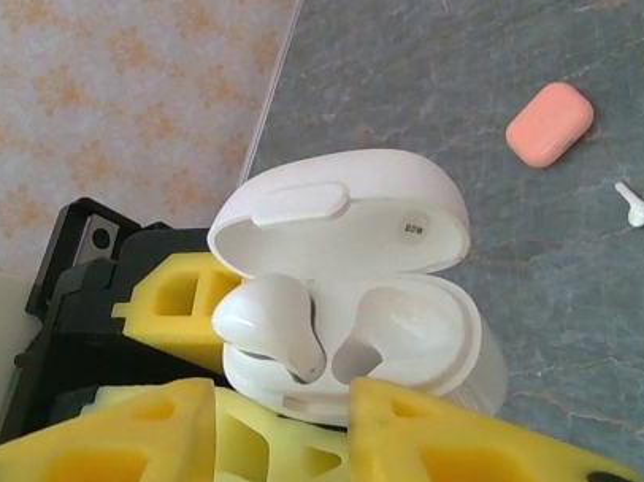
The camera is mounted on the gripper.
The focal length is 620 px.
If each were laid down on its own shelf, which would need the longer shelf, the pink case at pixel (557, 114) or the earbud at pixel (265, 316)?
the pink case
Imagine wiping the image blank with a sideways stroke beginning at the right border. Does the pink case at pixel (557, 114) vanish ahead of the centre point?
yes
